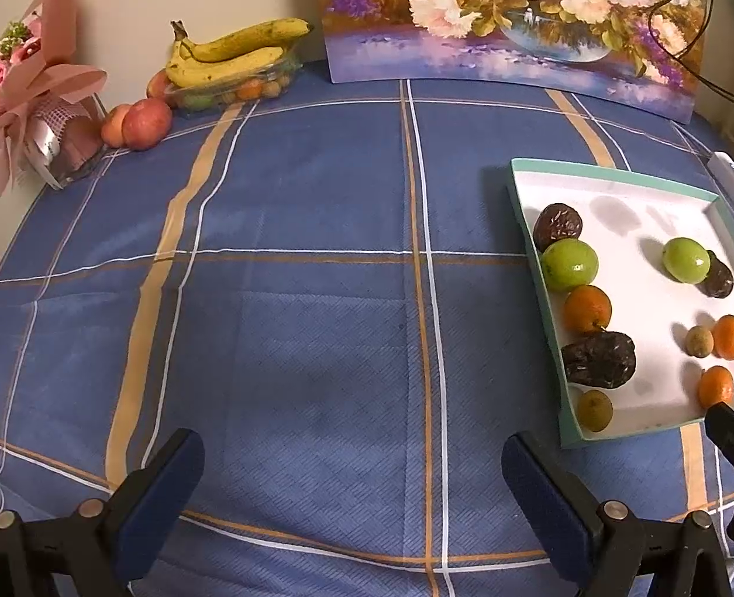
Prompt: Estimate depth: the spot at x=499, y=457. Report lengths in inches. Round it. Format: JSON
Response: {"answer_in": 8}

Prompt: Farther one, the spot at x=528, y=55 or the tray at pixel x=548, y=288? Format: JSON
Response: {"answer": "spot at x=528, y=55"}

Prompt: In this picture, how far from the camera is the spot at x=592, y=441, in inches? Round it. Format: JSON
Response: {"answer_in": 6}

